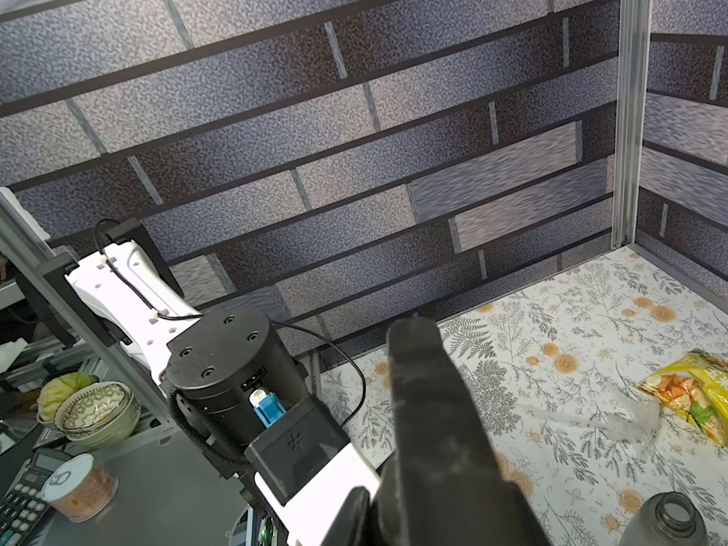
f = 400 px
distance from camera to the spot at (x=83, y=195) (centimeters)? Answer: 66.4cm
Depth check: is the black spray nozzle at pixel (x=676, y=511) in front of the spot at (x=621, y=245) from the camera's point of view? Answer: yes
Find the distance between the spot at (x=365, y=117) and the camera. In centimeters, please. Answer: 66.0cm
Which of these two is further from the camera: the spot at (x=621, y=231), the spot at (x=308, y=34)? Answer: the spot at (x=621, y=231)
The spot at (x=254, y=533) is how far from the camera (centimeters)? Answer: 60.2cm
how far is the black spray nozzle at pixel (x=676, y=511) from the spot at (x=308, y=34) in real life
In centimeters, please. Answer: 68.1cm
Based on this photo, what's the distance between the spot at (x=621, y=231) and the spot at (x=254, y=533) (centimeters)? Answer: 89.2cm
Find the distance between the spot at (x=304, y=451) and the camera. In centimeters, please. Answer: 15.2cm
